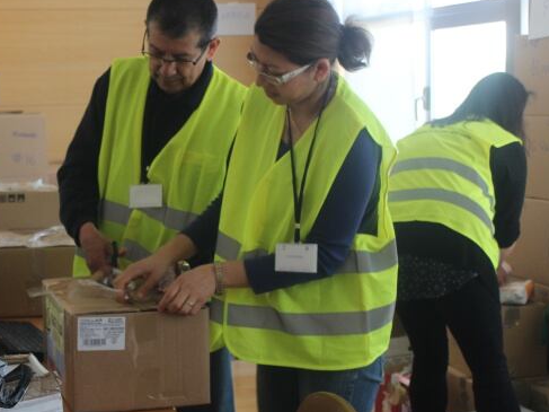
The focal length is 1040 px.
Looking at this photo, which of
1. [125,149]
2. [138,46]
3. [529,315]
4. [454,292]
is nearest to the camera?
[125,149]

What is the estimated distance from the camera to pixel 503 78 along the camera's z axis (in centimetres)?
331

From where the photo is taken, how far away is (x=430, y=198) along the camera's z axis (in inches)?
127

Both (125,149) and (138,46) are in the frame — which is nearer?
(125,149)

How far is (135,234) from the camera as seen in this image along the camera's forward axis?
8.00 ft

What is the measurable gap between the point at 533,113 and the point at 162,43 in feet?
6.75

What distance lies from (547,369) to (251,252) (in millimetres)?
2134

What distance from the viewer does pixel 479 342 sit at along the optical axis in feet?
10.6

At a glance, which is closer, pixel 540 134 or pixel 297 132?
pixel 297 132

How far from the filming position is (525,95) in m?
3.34

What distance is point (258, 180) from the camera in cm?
216

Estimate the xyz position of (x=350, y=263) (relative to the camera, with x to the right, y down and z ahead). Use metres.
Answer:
(0.15, 0.12, 2.11)

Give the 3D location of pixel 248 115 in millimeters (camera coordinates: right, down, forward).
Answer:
(-57, -197, 2265)

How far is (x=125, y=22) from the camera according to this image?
21.2 feet

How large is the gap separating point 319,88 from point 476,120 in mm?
1312

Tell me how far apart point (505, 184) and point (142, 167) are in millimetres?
1344

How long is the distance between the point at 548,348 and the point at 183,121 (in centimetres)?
209

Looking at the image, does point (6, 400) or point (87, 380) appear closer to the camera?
point (6, 400)

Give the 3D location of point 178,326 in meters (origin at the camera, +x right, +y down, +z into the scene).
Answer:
(-0.18, 0.22, 1.92)

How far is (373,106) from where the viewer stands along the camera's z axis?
5612mm

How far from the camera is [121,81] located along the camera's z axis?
2.47 m

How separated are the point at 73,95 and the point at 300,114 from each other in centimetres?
447

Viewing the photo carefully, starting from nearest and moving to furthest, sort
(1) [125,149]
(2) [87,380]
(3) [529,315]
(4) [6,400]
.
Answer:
1. (4) [6,400]
2. (2) [87,380]
3. (1) [125,149]
4. (3) [529,315]
